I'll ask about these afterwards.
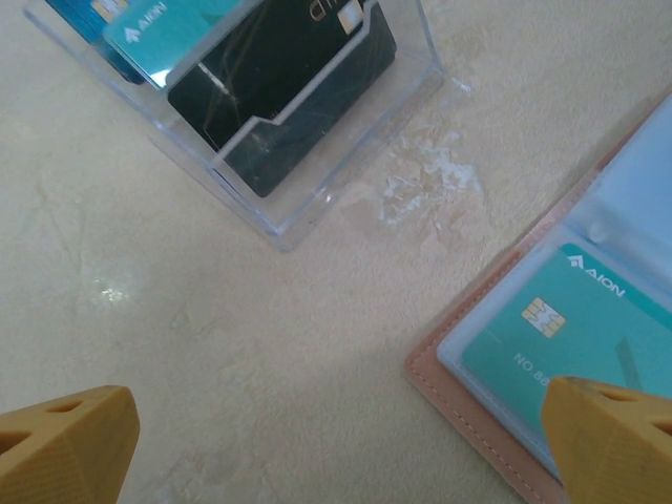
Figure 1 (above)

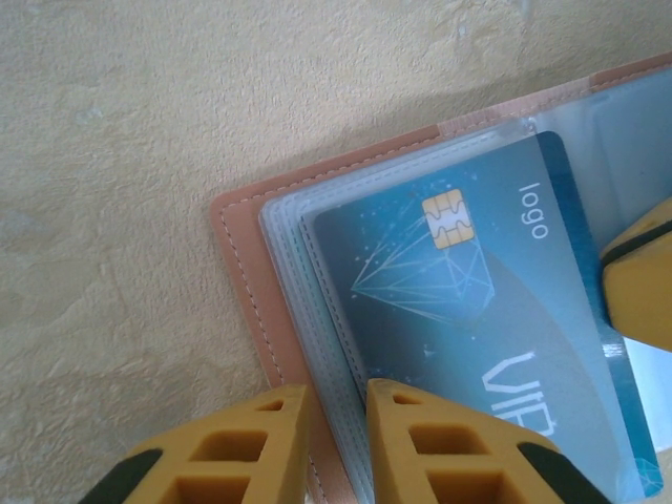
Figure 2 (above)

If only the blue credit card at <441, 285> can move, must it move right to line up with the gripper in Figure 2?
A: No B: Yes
A
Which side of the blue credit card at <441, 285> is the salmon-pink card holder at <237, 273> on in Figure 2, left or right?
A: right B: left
B
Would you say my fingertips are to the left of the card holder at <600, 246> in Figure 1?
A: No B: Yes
B
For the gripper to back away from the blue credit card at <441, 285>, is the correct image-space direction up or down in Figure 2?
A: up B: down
B
